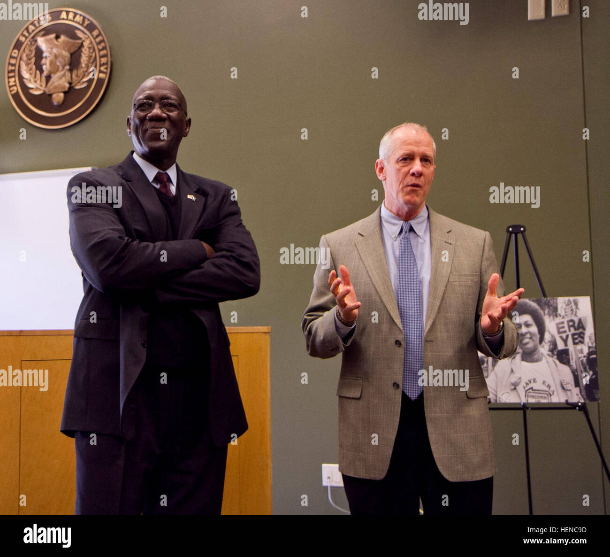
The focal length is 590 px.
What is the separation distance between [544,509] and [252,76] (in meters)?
3.30

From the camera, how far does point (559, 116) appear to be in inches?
142

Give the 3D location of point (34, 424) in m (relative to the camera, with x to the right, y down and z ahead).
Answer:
(-1.25, 0.67, 2.70)

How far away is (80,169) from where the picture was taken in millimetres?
4168

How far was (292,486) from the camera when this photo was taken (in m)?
3.74

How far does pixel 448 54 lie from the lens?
3.76 m

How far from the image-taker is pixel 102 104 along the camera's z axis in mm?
4238

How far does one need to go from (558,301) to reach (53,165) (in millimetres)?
3501

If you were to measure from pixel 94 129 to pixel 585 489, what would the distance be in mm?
3995

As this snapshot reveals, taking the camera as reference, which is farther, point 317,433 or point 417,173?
point 317,433

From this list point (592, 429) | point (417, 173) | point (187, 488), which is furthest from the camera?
point (592, 429)

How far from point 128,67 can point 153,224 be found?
270 centimetres

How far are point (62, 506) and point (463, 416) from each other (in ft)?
6.14

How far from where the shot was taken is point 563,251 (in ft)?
11.7

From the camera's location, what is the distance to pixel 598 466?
11.3ft

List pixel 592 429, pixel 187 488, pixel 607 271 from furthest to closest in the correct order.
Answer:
1. pixel 607 271
2. pixel 592 429
3. pixel 187 488

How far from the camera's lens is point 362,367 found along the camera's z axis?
2025 millimetres

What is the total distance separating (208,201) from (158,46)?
8.39 feet

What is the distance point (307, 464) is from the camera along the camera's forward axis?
374 cm

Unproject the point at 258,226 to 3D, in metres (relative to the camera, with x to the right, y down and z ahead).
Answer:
(-0.31, -0.35, 3.93)

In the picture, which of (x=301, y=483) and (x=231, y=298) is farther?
(x=301, y=483)

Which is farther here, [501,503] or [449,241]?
[501,503]

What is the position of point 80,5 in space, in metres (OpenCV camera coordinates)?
(-1.64, -1.99, 4.29)
